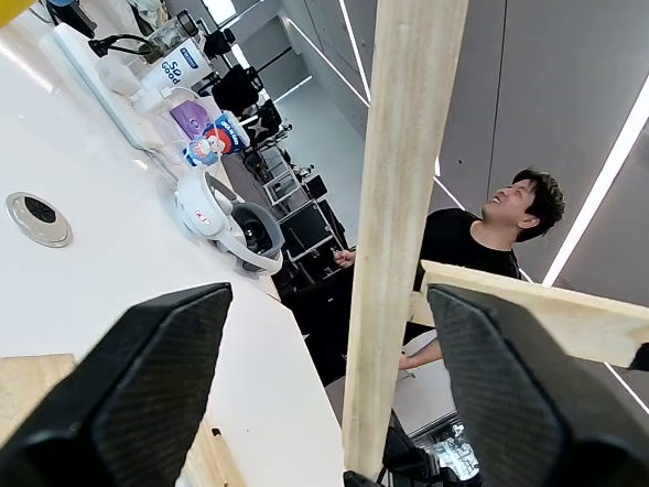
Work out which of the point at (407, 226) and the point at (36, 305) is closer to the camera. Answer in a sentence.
The point at (407, 226) sits closer.

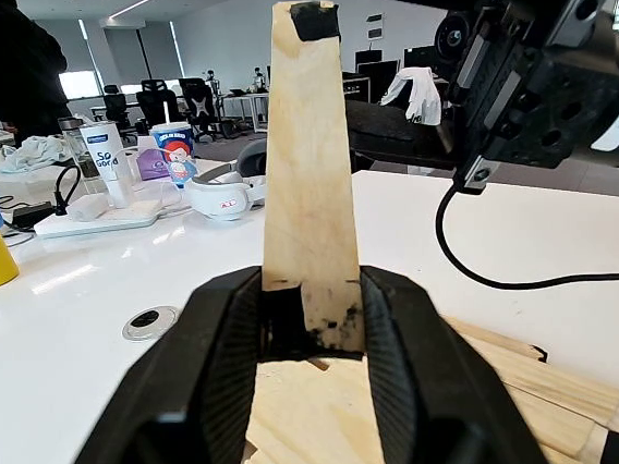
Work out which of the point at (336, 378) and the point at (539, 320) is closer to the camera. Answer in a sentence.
The point at (336, 378) sits closer.

